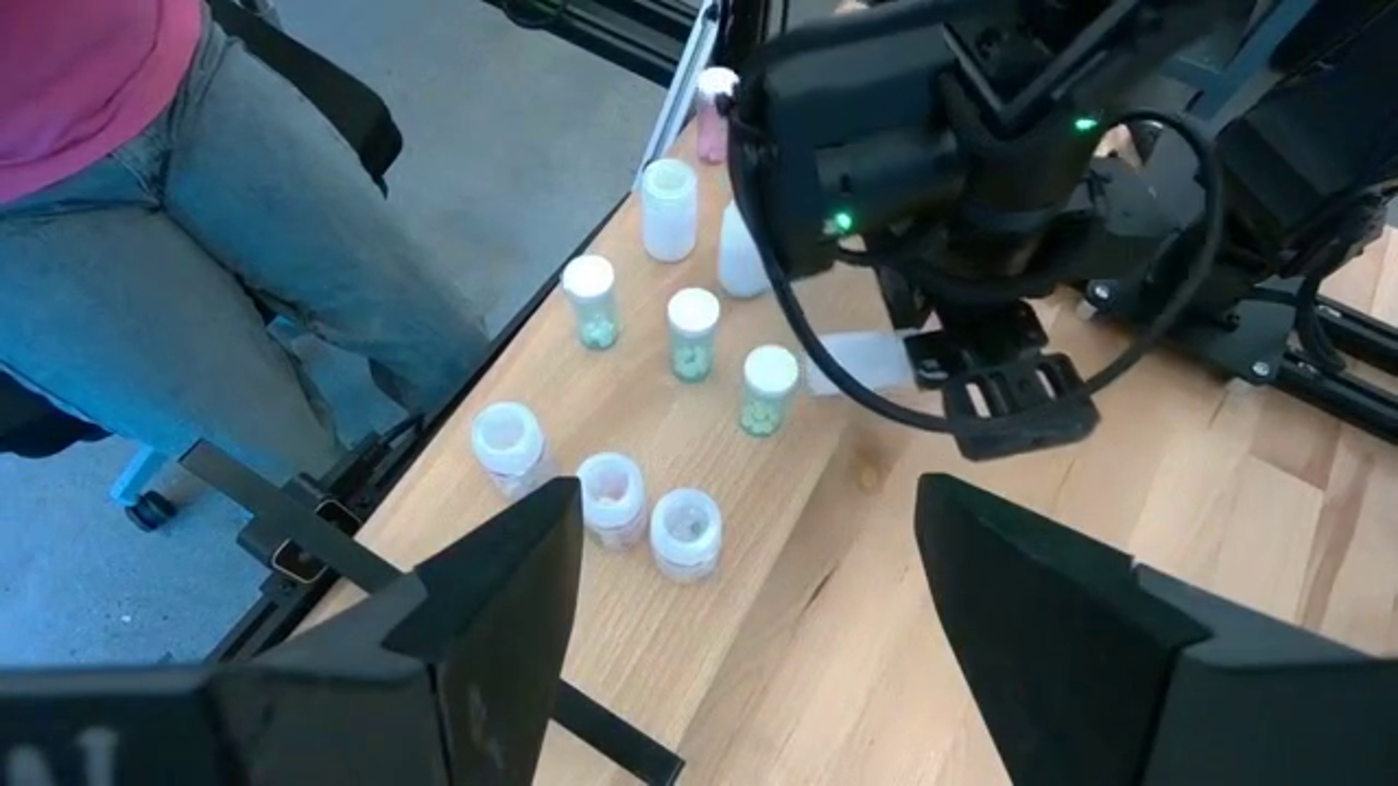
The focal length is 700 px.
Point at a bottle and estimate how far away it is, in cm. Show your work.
Location: (507, 435)
Edge pixels: (480, 464), (543, 433)
Size in the image = √((543 − 480)² + (464 − 433)²) = 70 px
Real size ≈ 3.3 cm
Depth = focal length × real size ÷ size in the image = 700 × 3.3 ÷ 70 = 33.0 cm
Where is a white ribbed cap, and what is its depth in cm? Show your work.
Location: (686, 522)
Edge pixels: (686, 490), (686, 564)
Size in the image = 564 − 490 = 74 px
Real size ≈ 3.3 cm
Depth = focal length × real size ÷ size in the image = 700 × 3.3 ÷ 74 = 31.2 cm
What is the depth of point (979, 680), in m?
0.094
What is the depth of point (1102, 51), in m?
0.183
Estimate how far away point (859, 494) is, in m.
0.437
